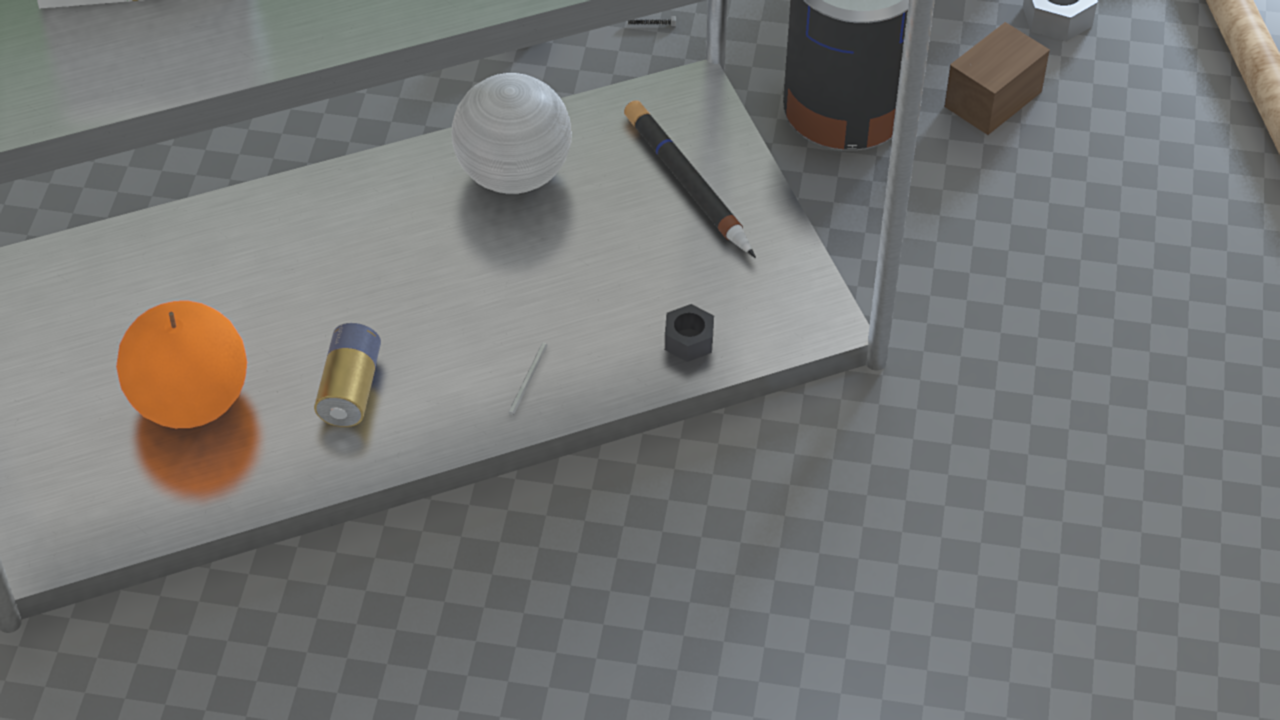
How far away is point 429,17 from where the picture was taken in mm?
1068

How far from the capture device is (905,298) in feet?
4.556

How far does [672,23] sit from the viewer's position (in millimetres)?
1519

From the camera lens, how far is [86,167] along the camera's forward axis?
144.7 cm

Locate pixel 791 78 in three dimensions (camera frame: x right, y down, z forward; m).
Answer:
(0.087, -0.162, 1.441)

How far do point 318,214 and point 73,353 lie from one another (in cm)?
15.9

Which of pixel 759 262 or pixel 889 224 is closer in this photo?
pixel 889 224

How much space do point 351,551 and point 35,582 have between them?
157 millimetres

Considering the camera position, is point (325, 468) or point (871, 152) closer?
point (325, 468)

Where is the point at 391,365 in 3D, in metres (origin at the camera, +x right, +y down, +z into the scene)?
(-0.132, 0.003, 1.333)

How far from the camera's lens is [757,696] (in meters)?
1.227

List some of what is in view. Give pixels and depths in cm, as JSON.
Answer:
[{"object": "ball", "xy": [511, 133], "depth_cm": 136.2}, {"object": "nut", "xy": [689, 321], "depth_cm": 134.6}]

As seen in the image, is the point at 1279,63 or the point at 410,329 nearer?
the point at 410,329

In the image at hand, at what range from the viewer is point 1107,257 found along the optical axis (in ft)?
4.622

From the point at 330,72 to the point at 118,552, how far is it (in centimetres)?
32.6

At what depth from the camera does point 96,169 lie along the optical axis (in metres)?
1.446

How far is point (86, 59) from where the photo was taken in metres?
1.051

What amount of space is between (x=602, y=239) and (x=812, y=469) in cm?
18.4
